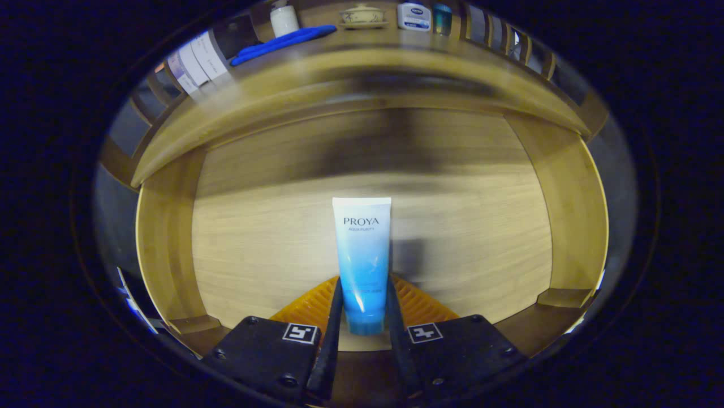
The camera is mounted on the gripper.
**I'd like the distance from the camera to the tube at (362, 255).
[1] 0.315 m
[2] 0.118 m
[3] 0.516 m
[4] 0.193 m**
[2] 0.118 m

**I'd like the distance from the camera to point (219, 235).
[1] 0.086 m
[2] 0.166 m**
[2] 0.166 m

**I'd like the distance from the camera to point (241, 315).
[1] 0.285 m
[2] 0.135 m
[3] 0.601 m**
[2] 0.135 m

